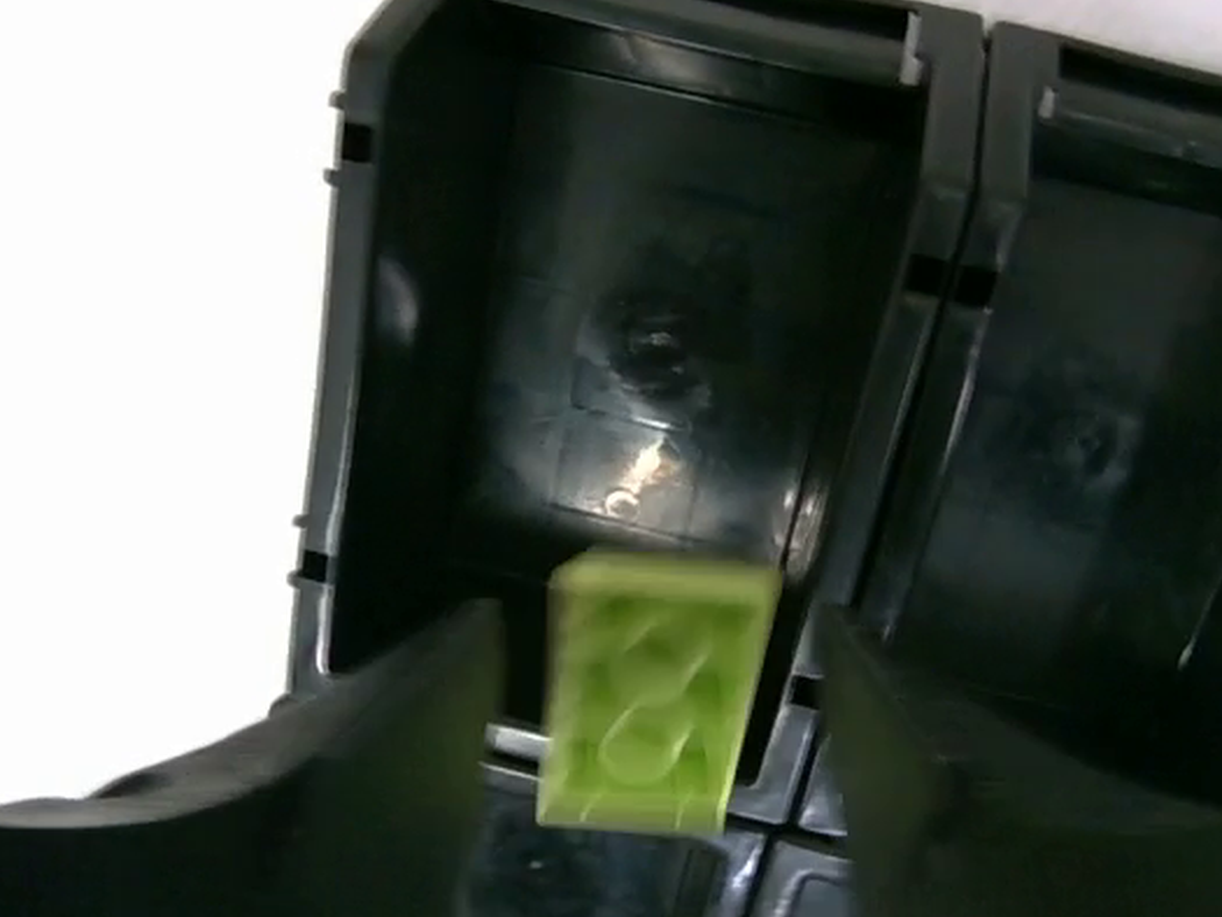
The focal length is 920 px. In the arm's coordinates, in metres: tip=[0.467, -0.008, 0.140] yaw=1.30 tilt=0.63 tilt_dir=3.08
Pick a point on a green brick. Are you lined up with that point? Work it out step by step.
Green brick: pixel (655, 690)
Going straight down, the gripper lands at: (664, 608)
Gap right in the image ≈ -0.001 m
Gap up in the image ≈ -0.015 m
Image right, in the arm's axes = (cos(yaw), sin(yaw)) = (cos(1.30), sin(1.30)) = (0.267, 0.964)
Image up, in the arm's axes = (-sin(yaw), cos(yaw)) = (-0.964, 0.267)
Move = gap right × image right + gap up × image up = -0.001 × (0.267, 0.964) + (-0.015) × (-0.964, 0.267) = (0.014, -0.005) m
Target = tip + move = (0.467, -0.008) + (0.014, -0.005) = (0.481, -0.013) m
Distance to move = √(0.014² + (-0.005)²) = 0.015 m
Lined up (within 0.02 m)? 0.015 < 0.02, so yes
